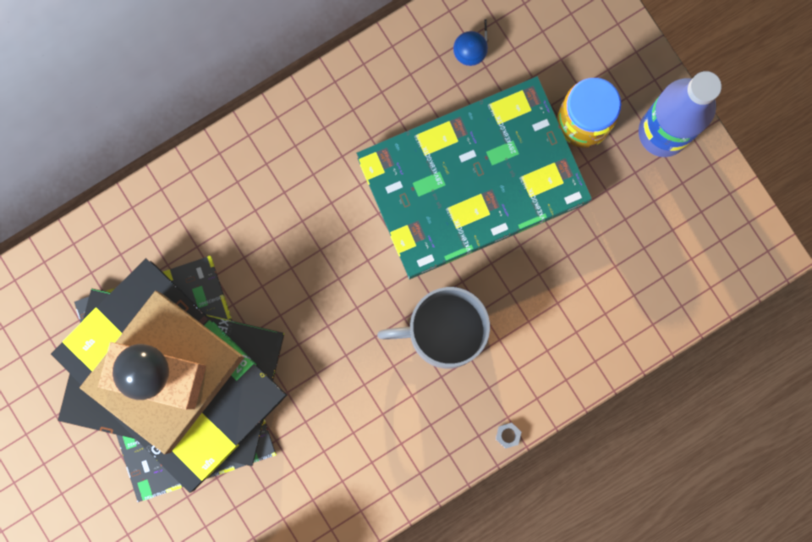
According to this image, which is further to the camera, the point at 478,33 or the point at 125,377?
the point at 478,33

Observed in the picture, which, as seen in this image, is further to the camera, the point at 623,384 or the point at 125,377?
the point at 623,384

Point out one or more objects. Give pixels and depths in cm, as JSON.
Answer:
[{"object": "nut", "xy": [514, 429], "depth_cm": 158.7}, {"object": "ball", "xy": [470, 48], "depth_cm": 160.4}]

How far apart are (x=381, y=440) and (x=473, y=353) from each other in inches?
5.64

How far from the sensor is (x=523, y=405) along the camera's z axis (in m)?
1.60

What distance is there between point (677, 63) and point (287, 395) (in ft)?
1.94

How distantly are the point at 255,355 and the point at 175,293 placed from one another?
113 mm

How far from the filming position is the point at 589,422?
7.625ft

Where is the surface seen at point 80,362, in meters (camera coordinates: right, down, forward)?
(-0.358, 0.100, 1.555)

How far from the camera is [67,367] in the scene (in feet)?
5.10

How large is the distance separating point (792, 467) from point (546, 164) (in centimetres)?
97.0

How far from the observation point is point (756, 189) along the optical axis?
1627mm

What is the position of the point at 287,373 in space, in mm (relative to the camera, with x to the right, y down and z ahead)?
(-135, 116, 1608)

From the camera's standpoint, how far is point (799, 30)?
2.39 m

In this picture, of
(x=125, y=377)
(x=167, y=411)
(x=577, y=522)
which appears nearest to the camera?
(x=125, y=377)

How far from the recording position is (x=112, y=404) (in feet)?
4.95

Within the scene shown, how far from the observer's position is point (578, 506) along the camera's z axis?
2.31 metres

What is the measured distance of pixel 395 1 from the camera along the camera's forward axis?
2.39m
